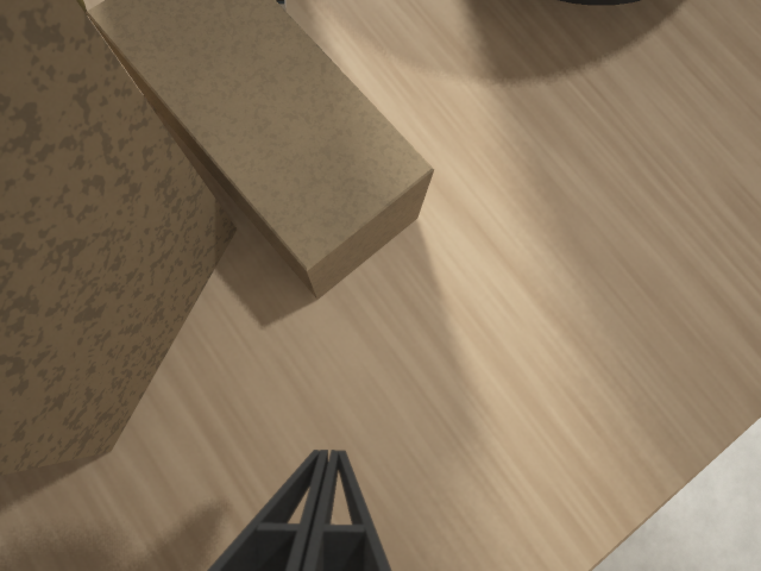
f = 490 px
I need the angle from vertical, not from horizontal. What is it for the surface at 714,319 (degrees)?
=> 90
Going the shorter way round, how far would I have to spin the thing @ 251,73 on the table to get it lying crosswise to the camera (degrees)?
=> 49
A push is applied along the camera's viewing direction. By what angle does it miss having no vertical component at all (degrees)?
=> 77
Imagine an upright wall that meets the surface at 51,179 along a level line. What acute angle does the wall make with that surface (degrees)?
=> 0
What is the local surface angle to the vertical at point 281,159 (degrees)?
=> 90
